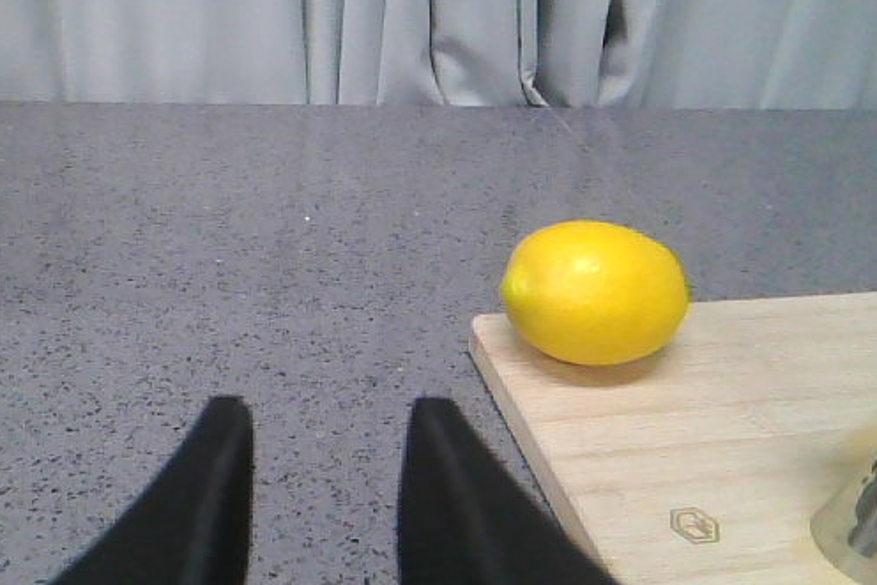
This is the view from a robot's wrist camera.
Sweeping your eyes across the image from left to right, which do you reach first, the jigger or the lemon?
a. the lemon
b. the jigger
a. the lemon
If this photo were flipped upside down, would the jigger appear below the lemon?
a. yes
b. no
b. no
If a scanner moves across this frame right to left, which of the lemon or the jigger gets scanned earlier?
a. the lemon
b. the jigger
b. the jigger
